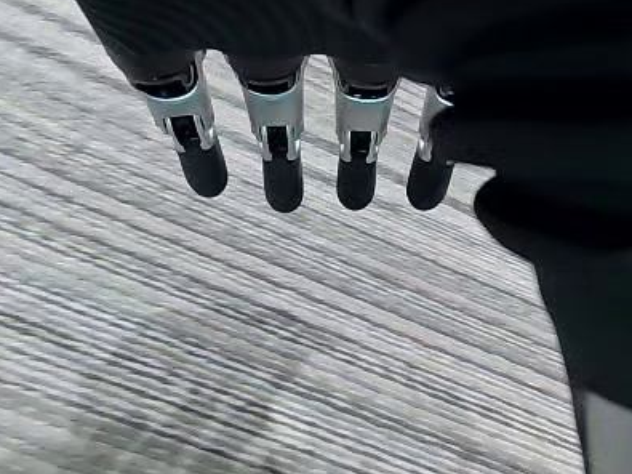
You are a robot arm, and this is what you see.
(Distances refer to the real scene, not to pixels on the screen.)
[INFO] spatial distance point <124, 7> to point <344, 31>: 3.5 centimetres
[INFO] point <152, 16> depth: 8.6 centimetres
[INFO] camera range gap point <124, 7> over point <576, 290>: 2.5 centimetres
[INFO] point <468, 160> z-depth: 6.9 centimetres
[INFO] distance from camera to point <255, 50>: 9.1 centimetres
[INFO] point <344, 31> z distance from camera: 8.6 centimetres
